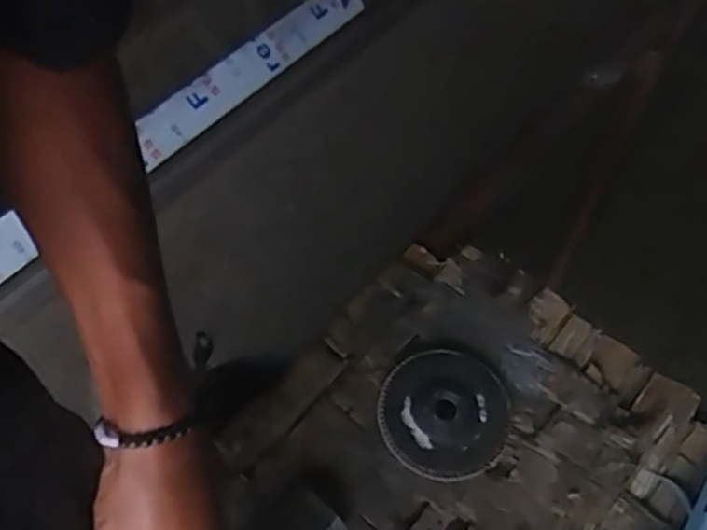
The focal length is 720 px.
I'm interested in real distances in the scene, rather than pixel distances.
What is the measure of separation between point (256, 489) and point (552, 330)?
255 mm

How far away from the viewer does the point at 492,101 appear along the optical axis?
1670 mm

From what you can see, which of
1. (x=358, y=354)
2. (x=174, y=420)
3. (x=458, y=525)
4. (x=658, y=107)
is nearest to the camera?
(x=174, y=420)

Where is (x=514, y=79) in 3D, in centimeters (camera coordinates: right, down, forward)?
(36.0, -41.5, 161.9)

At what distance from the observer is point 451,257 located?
23.59 inches

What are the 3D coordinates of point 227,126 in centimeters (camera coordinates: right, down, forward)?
(-30.6, -33.5, 174.8)

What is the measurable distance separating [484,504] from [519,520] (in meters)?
0.025

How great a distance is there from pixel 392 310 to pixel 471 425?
0.111 meters

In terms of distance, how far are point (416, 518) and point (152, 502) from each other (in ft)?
0.716

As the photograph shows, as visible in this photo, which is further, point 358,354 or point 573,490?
point 358,354

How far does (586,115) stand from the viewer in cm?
160.8

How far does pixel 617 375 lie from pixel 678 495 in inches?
3.60

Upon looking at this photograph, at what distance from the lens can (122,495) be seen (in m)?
0.334

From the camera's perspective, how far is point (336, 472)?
500 mm

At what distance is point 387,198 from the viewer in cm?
169.6

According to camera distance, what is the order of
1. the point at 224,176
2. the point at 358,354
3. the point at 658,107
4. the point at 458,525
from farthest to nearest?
the point at 224,176, the point at 658,107, the point at 358,354, the point at 458,525

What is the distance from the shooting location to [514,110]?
64.85 inches

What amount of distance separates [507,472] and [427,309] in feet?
0.452

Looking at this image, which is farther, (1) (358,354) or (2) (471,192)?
(2) (471,192)

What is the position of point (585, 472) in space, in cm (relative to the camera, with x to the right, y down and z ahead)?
(16.1, 14.4, 50.2)

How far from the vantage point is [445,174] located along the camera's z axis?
171.1 centimetres

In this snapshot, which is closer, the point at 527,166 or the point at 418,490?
the point at 418,490

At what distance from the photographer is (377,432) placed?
0.519m
